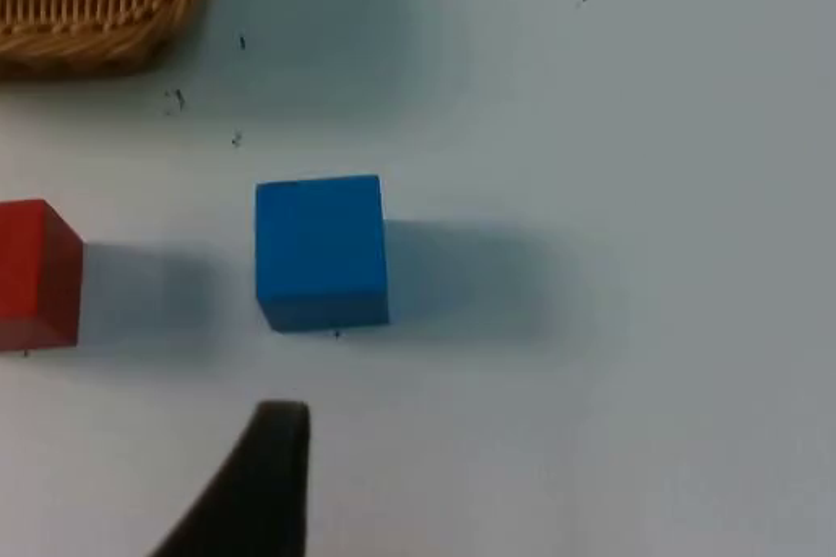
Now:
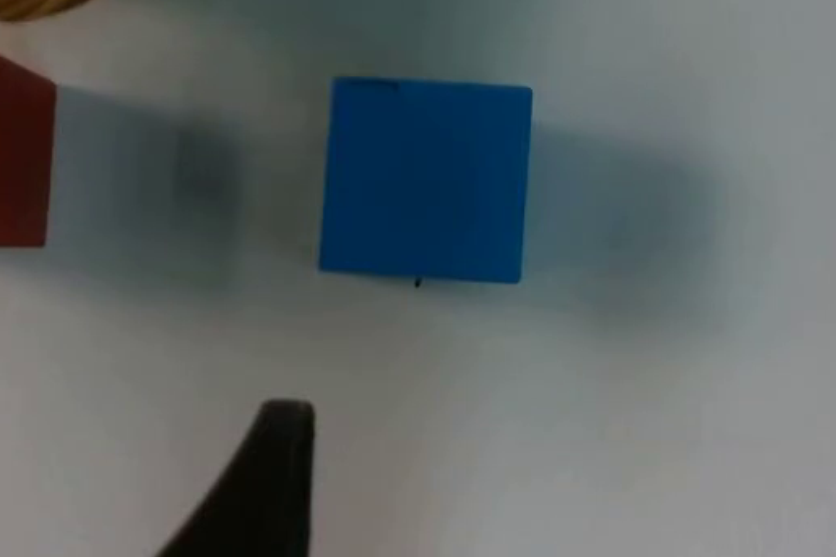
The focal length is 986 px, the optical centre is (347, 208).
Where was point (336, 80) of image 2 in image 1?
[258, 187]
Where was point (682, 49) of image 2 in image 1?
[489, 166]
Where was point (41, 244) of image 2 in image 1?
[75, 344]
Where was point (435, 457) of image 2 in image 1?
[363, 455]
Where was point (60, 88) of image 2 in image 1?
[85, 243]
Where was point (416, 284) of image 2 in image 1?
[336, 336]
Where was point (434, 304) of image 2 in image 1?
[349, 349]
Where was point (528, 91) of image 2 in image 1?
[376, 177]
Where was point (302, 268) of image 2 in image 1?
[256, 337]
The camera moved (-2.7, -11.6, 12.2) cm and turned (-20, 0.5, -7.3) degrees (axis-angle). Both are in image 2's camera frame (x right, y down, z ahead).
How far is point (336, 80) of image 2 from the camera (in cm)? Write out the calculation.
In image 1: (258, 187)
Lens distortion: small
Corrected for the turn = (258, 187) rotated by (20, -0.5, 7.3) degrees = (269, -187)
Parallax in y = -187 - 80 = -267 px
Pixels from centre = -187 - 208 = -395 px
Depth = (focal length * move down - pixels from centre * move ahead) / parallax = (986 * (-11.6) - (-395) * 12.2) / (-267) = (-11437.6 - (-4819)) / (-267) = -6618.6 / (-267) = 24.8 cm
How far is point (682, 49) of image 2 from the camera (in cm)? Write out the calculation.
In image 1: (489, 166)
Lens distortion: small
Corrected for the turn = (489, 166) rotated by (20, -0.5, 7.3) degrees = (518, -178)
Parallax in y = -178 - 49 = -227 px
Pixels from centre = -178 - 208 = -386 px
Depth = (focal length * move down - pixels from centre * move ahead) / parallax = (986 * (-11.6) - (-386) * 12.2) / (-227) = (-11437.6 - (-4709.2)) / (-227) = -6728.4 / (-227) = 29.6 cm
